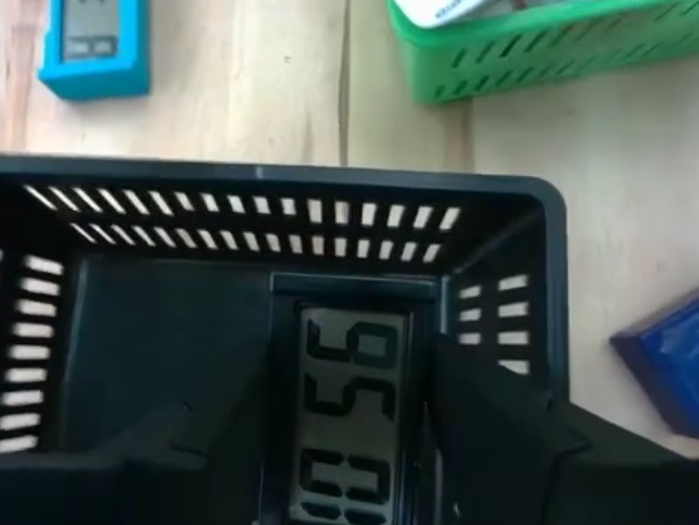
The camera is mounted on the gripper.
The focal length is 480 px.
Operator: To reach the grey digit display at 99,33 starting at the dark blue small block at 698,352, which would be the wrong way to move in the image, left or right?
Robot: Right
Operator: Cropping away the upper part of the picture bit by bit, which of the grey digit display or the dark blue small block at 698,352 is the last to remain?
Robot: The dark blue small block
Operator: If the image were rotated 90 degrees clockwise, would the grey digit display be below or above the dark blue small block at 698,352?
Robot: Above
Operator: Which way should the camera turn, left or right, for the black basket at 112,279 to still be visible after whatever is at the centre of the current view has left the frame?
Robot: Left
